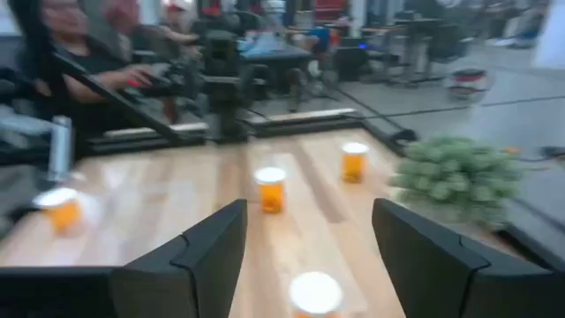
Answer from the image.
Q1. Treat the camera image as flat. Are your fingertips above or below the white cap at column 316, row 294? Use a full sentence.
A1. The fingertips appear above the white cap at column 316, row 294 in the camera image.

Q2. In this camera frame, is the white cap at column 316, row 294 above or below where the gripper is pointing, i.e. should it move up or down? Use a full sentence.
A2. To aim directly at the white cap at column 316, row 294, the end effector must shift, in its own camera frame, down.

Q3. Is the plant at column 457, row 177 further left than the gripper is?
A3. No

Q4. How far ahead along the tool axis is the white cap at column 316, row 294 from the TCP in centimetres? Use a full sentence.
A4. Counting only the direction the gripper points, the white cap at column 316, row 294 is ahead of the jaw tips by 10.9 cm.

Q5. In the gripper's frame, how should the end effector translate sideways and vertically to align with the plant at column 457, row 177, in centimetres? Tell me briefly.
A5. Move 19.4 cm to the right and 7.9 cm down.

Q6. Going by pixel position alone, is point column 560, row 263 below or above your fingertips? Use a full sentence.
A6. In the picture, point column 560, row 263 is below the fingertips.

